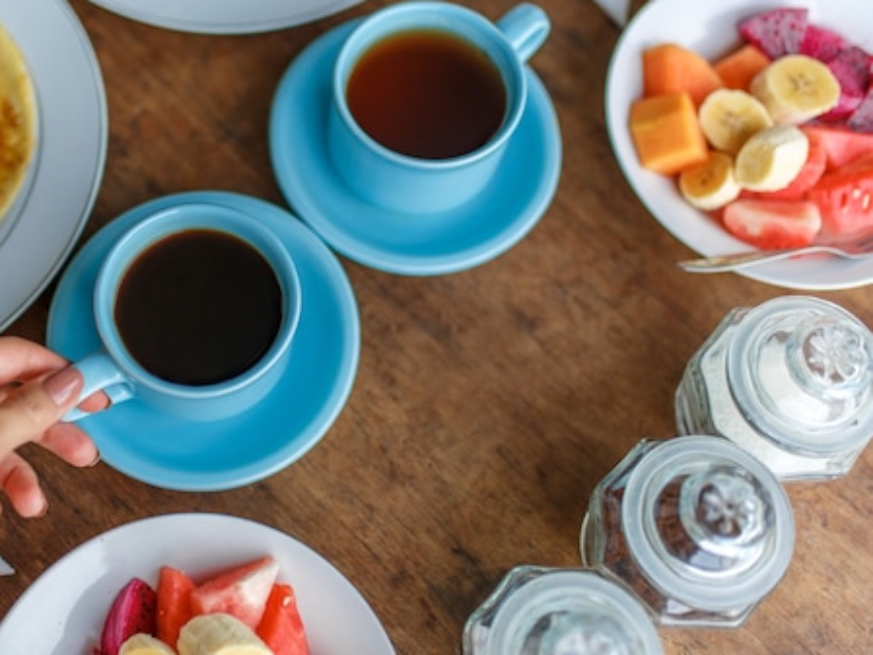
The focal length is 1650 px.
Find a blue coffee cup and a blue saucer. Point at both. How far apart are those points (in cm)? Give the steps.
Blue coffee cup: pixel (166, 389), depth ≈ 75.3 cm
Blue saucer: pixel (259, 424), depth ≈ 79.6 cm
Offset in the image plane ≈ 4.7 cm
Depth offset = 79.6 - 75.3 = 4.3 cm
Straight-line distance = √(offset in the image plane² + depth offset²) = √(4.7² + 4.3²) = 6.4 cm
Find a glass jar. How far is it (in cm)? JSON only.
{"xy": [691, 529], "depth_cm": 71.5}
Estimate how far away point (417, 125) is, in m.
0.836
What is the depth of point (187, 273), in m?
0.801
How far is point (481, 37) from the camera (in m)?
0.833
